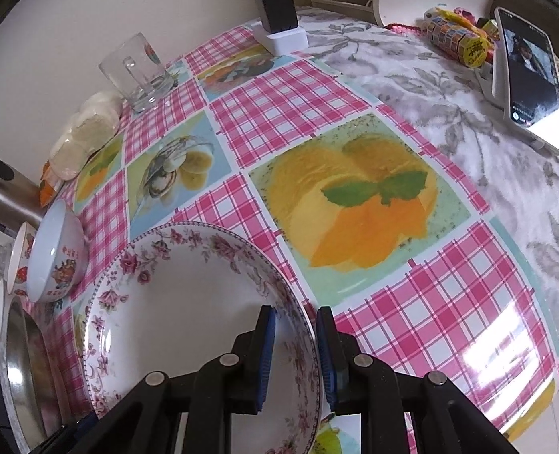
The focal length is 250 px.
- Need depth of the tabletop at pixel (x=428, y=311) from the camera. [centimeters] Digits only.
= 10.9
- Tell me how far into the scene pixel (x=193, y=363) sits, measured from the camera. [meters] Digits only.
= 0.130
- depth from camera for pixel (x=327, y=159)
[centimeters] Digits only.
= 16.8
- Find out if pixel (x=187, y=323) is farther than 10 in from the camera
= No
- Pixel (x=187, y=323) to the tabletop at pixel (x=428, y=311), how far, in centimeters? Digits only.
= 14.4
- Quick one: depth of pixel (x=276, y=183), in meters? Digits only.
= 0.171
